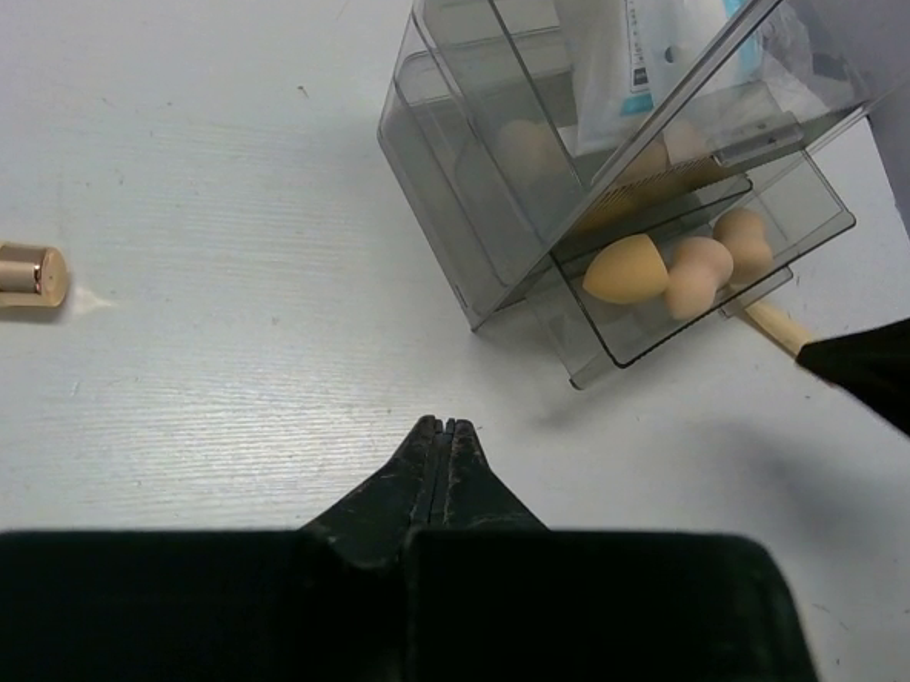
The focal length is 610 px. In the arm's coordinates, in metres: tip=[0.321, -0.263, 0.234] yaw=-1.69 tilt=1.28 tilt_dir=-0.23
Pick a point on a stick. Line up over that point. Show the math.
Stick: pixel (772, 323)
Going straight down, the gripper lands at: (323, 527)
Gap right in the picture ~ 0.338 m
Gap up in the picture ~ 0.172 m
Picture right, in the arm's axes = (cos(yaw), sin(yaw)) = (cos(-1.69), sin(-1.69)) = (-0.119, -0.993)
Picture up, in the arm's axes = (-sin(yaw), cos(yaw)) = (0.993, -0.119)
Move = gap right * picture right + gap up * picture up = 0.338 * (-0.119, -0.993) + 0.172 * (0.993, -0.119) = (0.131, -0.356) m
New position = tip + move = (0.321, -0.263) + (0.131, -0.356) = (0.452, -0.619) m
Distance to move = sqrt(0.131**2 + (-0.356)**2) = 0.379 m
Lined up to begin with (within 0.02 m)? 0.379 >= 0.02, so no
